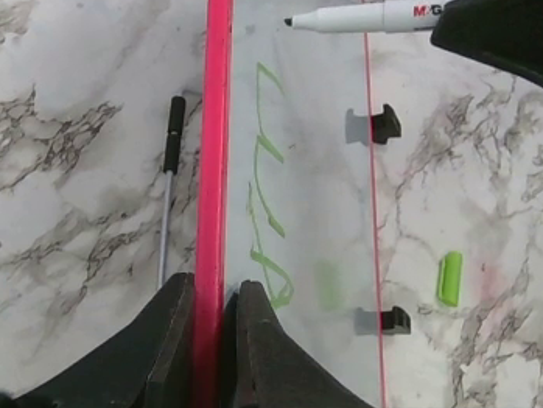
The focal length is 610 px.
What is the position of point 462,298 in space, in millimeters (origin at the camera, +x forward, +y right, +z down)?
(469, 145, 72)

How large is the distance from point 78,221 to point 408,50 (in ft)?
1.045

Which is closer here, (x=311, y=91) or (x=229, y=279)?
(x=229, y=279)

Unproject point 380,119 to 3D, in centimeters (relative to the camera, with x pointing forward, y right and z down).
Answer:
(46.2, 8.1, -6.3)

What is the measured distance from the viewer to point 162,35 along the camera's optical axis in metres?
0.442

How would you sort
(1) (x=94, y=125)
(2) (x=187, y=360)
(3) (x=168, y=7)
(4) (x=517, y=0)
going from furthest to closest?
(3) (x=168, y=7) > (1) (x=94, y=125) > (4) (x=517, y=0) > (2) (x=187, y=360)

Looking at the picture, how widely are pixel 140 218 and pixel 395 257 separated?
0.191 meters

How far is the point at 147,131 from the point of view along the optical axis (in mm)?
413

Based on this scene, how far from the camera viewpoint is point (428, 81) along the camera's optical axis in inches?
20.82

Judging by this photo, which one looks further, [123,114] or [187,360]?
[123,114]

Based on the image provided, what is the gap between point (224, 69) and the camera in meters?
0.151

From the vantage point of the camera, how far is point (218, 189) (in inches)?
5.50

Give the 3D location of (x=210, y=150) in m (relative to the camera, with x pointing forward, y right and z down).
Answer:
(0.143, -0.014, -0.013)

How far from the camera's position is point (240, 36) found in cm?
16.8

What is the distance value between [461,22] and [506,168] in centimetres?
38.5

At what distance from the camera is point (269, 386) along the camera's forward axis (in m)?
0.083

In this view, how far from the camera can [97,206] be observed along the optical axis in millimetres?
383

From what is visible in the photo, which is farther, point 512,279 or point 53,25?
point 512,279

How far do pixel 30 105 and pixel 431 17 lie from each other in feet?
0.949

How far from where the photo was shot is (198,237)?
136 mm

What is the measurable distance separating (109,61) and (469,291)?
0.316 m

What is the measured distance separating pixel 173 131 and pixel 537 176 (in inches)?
12.78

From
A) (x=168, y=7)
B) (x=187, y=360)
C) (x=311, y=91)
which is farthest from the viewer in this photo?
(x=168, y=7)
